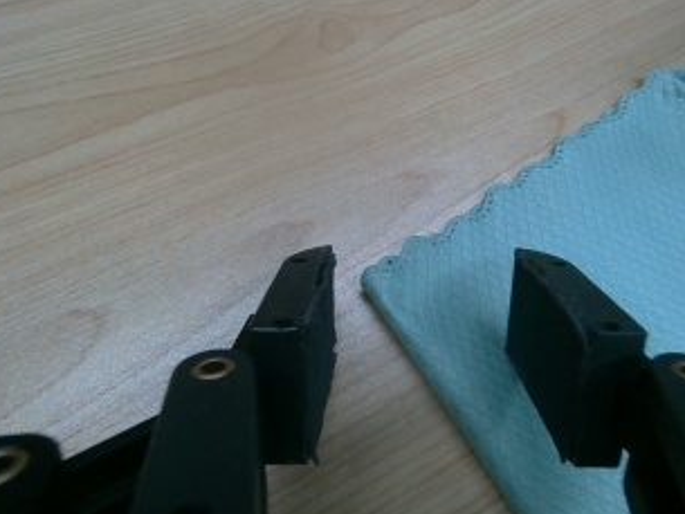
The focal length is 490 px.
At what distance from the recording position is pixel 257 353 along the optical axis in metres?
0.072

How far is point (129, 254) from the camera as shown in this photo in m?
0.119

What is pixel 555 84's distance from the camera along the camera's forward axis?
14.7cm

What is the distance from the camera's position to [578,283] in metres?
0.078

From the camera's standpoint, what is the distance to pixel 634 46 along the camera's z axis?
0.155 m

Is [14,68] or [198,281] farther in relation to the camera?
[14,68]

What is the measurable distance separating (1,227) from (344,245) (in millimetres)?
82

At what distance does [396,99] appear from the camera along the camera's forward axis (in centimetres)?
14.3

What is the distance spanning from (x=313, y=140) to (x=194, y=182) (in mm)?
34

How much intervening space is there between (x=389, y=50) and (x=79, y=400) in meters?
0.126

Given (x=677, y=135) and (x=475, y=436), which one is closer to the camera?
(x=475, y=436)

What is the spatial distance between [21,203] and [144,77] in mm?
49

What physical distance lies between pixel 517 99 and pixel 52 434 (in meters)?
0.145

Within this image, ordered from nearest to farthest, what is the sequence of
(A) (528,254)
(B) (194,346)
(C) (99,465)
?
(C) (99,465), (A) (528,254), (B) (194,346)

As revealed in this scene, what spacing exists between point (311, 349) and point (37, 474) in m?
0.037

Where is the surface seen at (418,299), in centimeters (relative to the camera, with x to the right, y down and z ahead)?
(1.8, 1.0, 11.4)

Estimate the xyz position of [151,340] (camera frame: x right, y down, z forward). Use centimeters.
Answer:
(-4.2, 1.8, 11.0)

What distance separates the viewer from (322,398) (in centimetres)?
8.4

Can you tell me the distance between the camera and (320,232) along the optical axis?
122 mm

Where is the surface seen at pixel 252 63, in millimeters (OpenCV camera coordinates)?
(-26, -58, 148)

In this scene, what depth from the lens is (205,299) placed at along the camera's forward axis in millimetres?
114

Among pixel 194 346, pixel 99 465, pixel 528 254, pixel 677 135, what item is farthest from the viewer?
pixel 677 135

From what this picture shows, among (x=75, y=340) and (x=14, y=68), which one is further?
(x=14, y=68)
